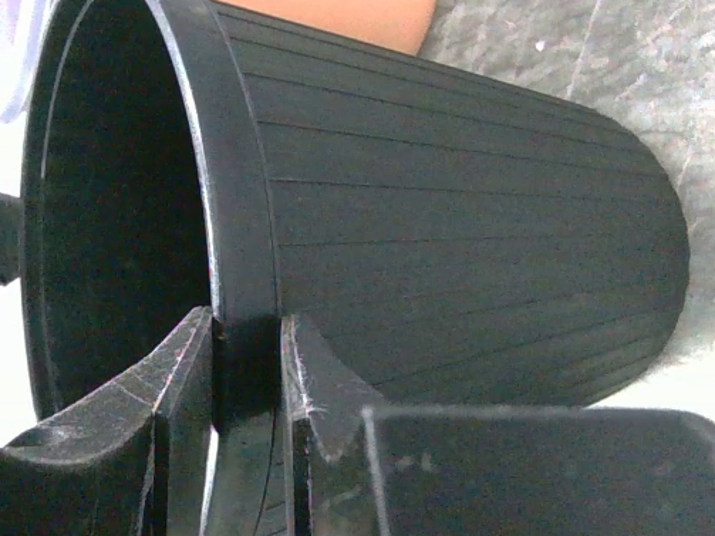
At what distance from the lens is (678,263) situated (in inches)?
12.40

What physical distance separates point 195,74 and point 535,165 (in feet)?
0.456

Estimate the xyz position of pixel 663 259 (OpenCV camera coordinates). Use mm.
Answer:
(137, -4, 301)

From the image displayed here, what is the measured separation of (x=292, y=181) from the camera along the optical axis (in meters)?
0.148

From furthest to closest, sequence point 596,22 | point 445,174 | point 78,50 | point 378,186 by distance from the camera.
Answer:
point 596,22
point 78,50
point 445,174
point 378,186

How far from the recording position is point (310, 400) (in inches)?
3.48

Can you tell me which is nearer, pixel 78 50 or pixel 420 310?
pixel 420 310

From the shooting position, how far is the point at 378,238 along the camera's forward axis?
0.167 metres

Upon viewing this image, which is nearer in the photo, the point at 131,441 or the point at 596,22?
the point at 131,441

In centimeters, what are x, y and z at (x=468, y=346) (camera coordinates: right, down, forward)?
(3.2, 2.3, 19.0)

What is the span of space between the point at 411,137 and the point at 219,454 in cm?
10.4

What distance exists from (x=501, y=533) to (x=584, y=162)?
0.820ft

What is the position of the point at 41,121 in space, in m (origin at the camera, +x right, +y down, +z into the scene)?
(-0.136, -0.063, 0.248)

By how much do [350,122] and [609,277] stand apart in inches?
5.60

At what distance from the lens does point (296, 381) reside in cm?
9.7

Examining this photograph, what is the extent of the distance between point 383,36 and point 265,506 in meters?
0.344

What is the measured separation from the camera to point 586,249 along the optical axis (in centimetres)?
24.6

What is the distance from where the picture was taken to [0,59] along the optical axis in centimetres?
40.9

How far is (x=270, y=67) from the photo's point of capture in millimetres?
155

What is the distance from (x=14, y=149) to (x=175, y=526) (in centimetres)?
82.4

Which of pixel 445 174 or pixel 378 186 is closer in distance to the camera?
pixel 378 186

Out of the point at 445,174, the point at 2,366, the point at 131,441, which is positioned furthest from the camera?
the point at 2,366

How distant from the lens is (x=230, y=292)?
13.0 cm
